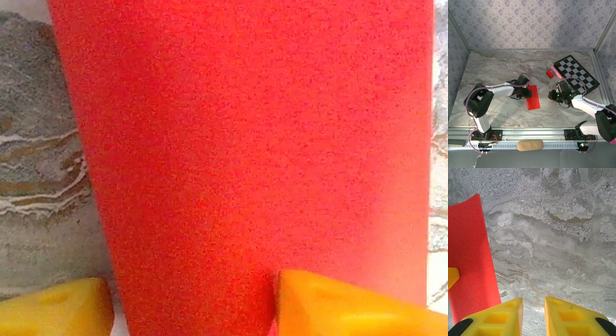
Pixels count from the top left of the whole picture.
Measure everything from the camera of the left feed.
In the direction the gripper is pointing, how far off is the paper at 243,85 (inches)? 0.5 in
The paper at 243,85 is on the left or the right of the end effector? right
